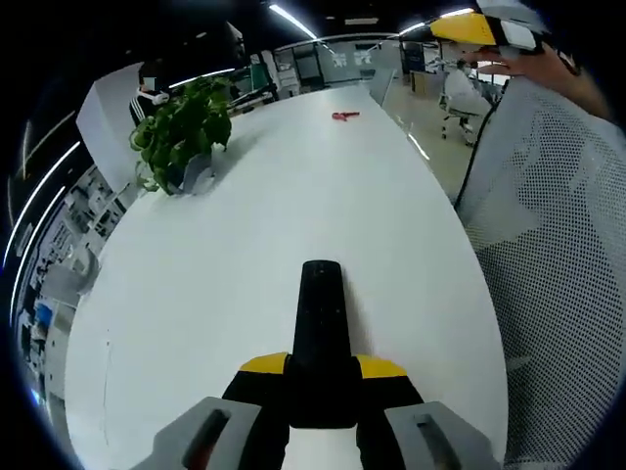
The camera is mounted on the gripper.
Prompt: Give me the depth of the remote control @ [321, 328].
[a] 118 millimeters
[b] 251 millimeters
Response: a

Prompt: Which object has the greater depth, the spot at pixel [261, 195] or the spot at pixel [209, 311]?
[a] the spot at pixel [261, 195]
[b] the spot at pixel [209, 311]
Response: a

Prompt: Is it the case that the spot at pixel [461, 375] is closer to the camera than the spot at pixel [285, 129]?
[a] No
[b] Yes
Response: b

